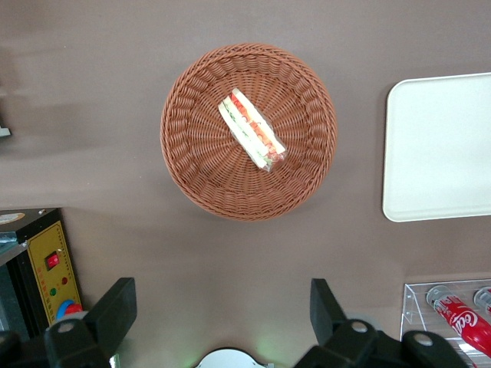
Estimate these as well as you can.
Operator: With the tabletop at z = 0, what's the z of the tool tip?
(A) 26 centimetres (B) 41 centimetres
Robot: (B) 41 centimetres
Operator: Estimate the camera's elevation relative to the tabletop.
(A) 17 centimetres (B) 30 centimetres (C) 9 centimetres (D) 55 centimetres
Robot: (D) 55 centimetres
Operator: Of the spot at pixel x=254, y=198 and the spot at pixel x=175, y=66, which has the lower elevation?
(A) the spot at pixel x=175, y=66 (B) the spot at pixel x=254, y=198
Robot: (A) the spot at pixel x=175, y=66
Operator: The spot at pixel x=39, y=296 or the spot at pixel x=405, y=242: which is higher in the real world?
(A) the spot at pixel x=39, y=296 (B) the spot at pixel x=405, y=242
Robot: (A) the spot at pixel x=39, y=296
